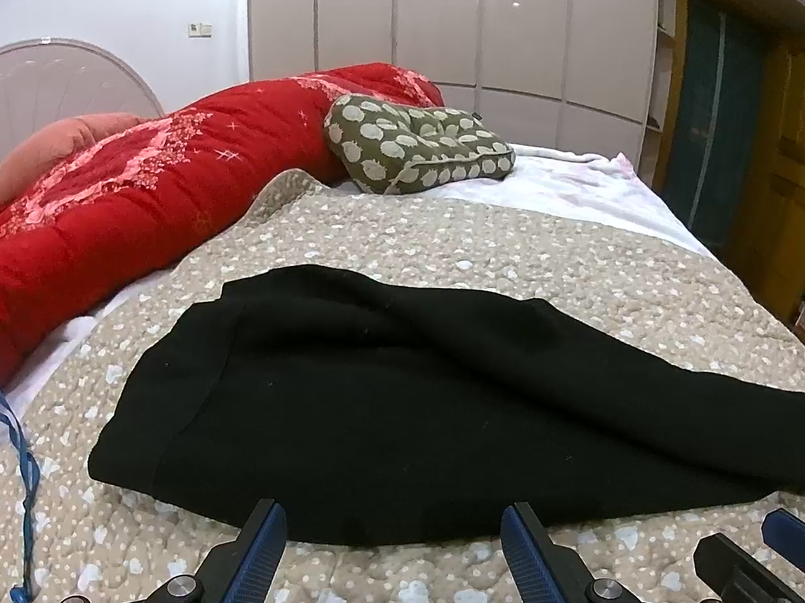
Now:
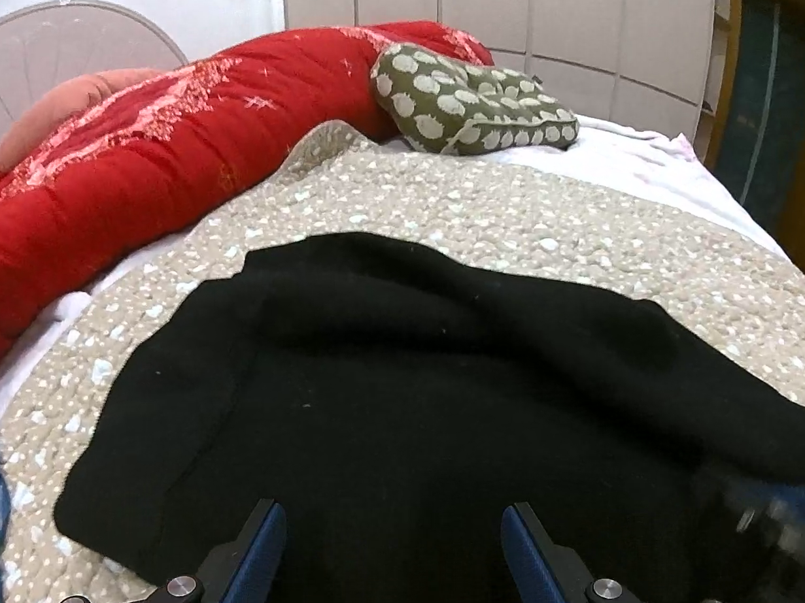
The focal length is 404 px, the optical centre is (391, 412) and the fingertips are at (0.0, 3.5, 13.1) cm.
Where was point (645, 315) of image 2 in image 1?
[521, 309]
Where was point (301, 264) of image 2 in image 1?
[266, 290]
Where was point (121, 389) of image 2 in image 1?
[134, 382]
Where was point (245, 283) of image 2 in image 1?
[223, 306]
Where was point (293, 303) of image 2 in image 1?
[259, 317]
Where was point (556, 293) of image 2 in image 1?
[455, 301]
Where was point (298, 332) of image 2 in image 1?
[262, 338]
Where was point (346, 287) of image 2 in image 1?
[301, 305]
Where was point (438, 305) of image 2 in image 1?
[368, 315]
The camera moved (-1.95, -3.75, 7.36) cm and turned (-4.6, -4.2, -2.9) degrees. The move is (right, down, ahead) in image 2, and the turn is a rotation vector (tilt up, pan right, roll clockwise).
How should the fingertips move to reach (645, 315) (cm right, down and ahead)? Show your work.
Match in image 1: (521, 309)
Lens distortion: too large to triangulate
Estimated depth ≈ 17.9 cm
Right of the camera ≈ 13.5 cm
Down from the camera ≈ -5.2 cm
Offset = (right, down, depth) - fingertips = (13.5, -5.2, 17.9) - (0.0, 3.5, 13.1) = (13.5, -8.7, 4.8) cm
If I closed now, would that point be between the fingertips? no
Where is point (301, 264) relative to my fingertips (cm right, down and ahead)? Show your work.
Match in image 1: (266, 290)
Lens distortion: too large to triangulate
Estimated depth ≈ 23.8 cm
Right of the camera ≈ -5.7 cm
Down from the camera ≈ -9.4 cm
Offset = (right, down, depth) - fingertips = (-5.7, -9.4, 23.8) - (0.0, 3.5, 13.1) = (-5.7, -12.9, 10.7) cm
If I closed now, would that point be between the fingertips? no
